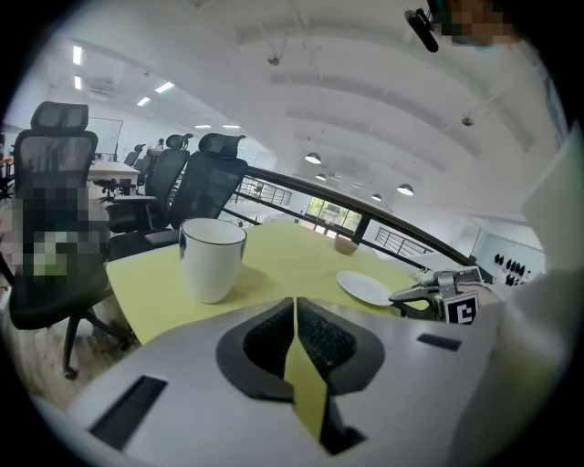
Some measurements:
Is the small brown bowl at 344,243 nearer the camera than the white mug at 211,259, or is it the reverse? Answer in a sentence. Looking at the small brown bowl at 344,243 and the white mug at 211,259, what sits nearer the lens is the white mug.
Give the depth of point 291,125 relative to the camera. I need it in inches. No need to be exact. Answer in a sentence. In camera coordinates, point 291,125 has a depth of 161 inches.
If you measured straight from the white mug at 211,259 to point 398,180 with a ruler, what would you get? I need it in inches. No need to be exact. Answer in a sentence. Measured point to point, the white mug at 211,259 and point 398,180 are 246 inches apart.
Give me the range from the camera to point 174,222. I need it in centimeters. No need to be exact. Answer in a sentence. The distance from the camera to point 174,222 is 75 centimeters.
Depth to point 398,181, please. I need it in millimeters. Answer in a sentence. The camera sees point 398,181 at a depth of 4351 millimeters.
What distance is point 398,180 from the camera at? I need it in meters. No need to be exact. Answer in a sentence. Point 398,180 has a depth from the camera of 4.32 meters.
